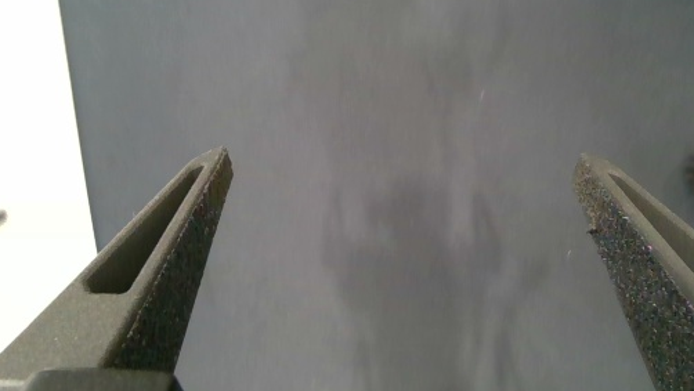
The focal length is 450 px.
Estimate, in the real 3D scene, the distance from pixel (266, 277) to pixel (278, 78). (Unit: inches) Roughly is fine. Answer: I get 6 in.
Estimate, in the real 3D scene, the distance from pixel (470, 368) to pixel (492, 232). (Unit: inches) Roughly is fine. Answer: I get 4 in.
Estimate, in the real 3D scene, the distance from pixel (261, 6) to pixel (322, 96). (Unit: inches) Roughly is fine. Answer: I get 3 in.
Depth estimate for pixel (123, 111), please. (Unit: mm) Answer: Around 362 mm.
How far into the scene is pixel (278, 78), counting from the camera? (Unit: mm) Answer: Around 344 mm.
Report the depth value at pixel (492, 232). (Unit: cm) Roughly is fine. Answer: 33 cm or so.
